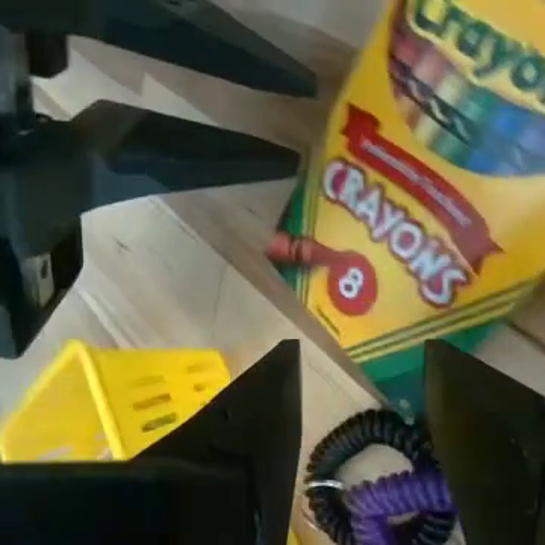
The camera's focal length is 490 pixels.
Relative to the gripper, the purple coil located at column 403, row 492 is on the right.
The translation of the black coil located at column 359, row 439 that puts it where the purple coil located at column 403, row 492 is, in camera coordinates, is 1 cm right, 1 cm down and 2 cm back.
